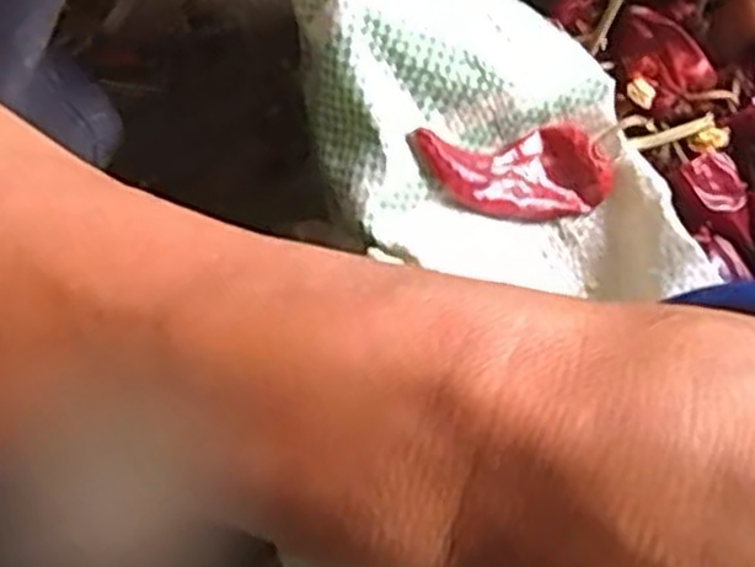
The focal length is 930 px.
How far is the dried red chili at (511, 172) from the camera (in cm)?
33.9
